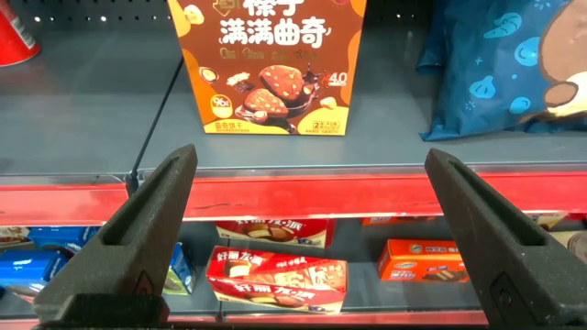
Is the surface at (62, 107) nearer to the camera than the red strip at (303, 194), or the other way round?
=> The red strip at (303, 194).
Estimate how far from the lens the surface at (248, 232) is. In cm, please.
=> Around 62.9 cm.
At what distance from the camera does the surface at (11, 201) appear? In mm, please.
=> Around 263 mm.
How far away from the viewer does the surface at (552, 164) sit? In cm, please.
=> Around 26.0 cm.
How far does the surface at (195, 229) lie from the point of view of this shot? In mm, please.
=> Around 655 mm.
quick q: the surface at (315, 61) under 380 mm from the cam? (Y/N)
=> Y.
